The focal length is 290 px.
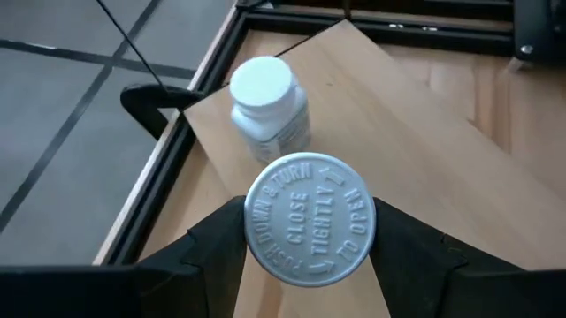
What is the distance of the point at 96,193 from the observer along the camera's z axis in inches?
51.91

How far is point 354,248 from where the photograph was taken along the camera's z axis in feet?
0.298

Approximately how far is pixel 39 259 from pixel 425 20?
1626 millimetres

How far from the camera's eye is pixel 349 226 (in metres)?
0.092

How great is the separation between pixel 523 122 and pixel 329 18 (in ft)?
0.740

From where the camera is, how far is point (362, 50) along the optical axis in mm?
276

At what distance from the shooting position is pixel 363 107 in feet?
0.817

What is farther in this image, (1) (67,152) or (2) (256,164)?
(1) (67,152)

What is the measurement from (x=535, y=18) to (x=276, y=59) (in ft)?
0.936

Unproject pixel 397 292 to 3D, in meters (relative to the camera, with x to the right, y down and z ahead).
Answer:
(0.032, 0.037, 0.081)

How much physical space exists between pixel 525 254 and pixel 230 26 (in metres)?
0.364

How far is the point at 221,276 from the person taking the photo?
7.3 centimetres

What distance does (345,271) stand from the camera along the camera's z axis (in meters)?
0.091

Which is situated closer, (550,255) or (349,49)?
(550,255)

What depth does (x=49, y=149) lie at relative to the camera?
146.9 centimetres

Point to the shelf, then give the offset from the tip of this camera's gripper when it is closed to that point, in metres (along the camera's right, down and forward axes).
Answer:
[424, 132], offset (0.103, -0.042, 0.120)

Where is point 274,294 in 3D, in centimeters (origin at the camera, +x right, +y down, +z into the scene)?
(-0.9, 11.3, 24.1)

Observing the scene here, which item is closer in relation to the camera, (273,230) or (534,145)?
(273,230)
